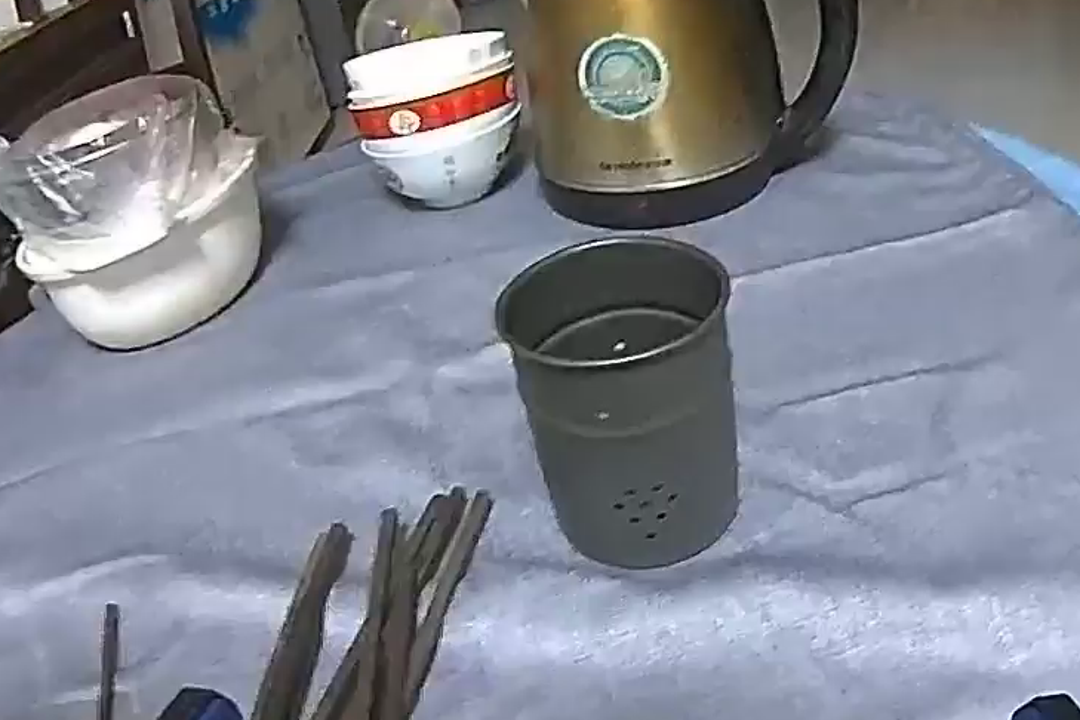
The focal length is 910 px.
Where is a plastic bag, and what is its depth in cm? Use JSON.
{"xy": [104, 171], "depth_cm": 46.9}
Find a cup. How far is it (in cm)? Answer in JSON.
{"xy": [631, 471], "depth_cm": 31.3}
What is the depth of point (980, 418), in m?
0.38
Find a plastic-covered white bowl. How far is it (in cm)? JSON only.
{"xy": [138, 298], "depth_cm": 51.5}
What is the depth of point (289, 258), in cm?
60.8
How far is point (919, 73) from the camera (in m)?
2.42
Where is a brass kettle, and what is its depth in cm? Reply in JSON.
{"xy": [648, 43], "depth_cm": 48.7}
